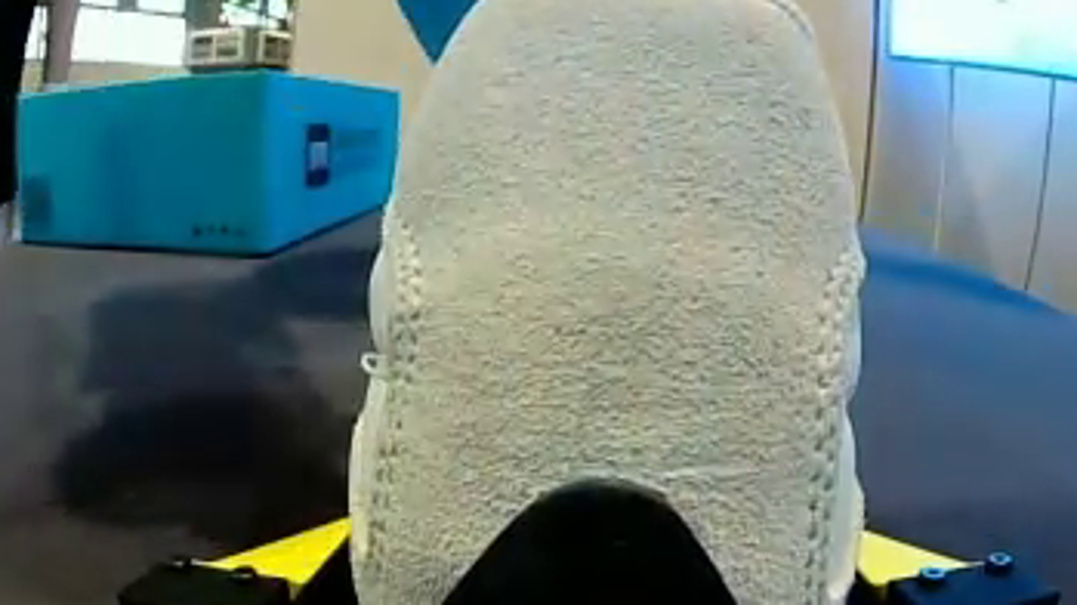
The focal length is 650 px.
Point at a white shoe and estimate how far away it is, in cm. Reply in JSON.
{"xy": [615, 273], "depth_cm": 8.1}
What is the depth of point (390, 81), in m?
2.494
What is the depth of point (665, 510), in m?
0.074
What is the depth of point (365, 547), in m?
0.081
